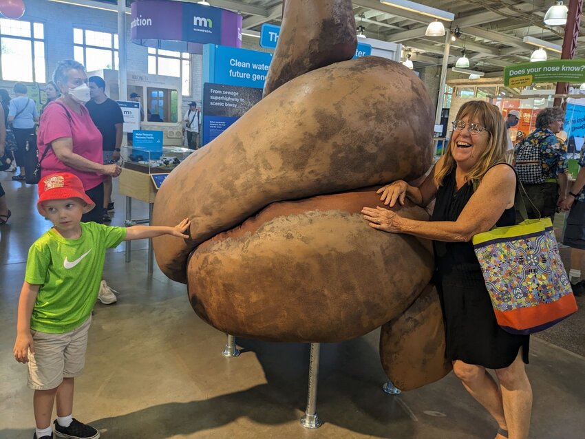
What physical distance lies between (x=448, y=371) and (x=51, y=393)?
1.61m

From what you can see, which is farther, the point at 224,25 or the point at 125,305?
the point at 224,25

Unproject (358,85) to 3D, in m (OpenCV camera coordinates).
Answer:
(0.25, -0.51, 1.72)

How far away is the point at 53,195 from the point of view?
5.33 feet

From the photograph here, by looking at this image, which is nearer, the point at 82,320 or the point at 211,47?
the point at 82,320

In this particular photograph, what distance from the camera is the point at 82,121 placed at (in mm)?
2762

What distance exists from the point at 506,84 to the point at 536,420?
6.21m

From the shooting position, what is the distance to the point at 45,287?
1673 mm

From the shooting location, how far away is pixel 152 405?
2162mm

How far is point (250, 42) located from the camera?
18.2 m

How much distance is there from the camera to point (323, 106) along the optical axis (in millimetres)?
1695

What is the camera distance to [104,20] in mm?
16203

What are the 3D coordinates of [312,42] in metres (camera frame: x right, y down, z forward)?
(0.09, -0.76, 1.95)

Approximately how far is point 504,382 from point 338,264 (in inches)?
34.0

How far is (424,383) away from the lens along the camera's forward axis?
76.7 inches

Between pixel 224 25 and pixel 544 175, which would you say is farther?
pixel 224 25

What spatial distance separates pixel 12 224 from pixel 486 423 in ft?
17.3

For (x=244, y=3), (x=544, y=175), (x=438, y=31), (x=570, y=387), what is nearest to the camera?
(x=570, y=387)

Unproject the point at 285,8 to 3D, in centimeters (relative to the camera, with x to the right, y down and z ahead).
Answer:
(-3, -95, 206)

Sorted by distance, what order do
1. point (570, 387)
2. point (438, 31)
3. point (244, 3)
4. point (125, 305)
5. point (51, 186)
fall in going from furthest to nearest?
point (244, 3) → point (438, 31) → point (125, 305) → point (570, 387) → point (51, 186)

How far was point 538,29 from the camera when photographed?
43.8ft

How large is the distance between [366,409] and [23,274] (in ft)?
9.83

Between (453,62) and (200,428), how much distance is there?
20.6m
